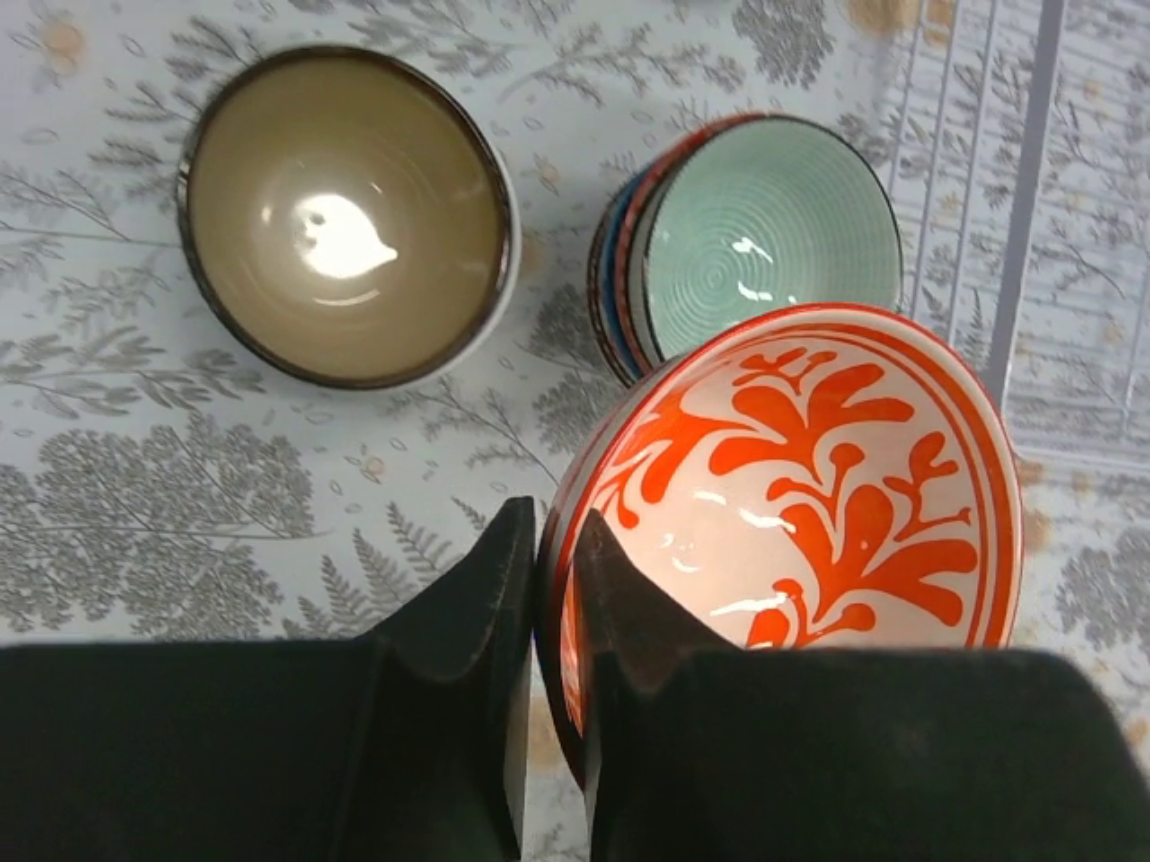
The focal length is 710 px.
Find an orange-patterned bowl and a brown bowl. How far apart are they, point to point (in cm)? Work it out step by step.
Orange-patterned bowl: at (804, 476), depth ≈ 17.4 cm
Brown bowl: at (349, 216), depth ≈ 28.0 cm
Gap in the image plane ≈ 17.5 cm
Depth gap = 28.0 − 17.4 = 10.6 cm
Distance = √(gap in the image plane² + depth gap²) = √(17.5² + 10.6²) = 20.5 cm
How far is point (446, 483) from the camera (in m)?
0.329
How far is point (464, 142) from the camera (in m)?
0.255
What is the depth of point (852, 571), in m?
0.176
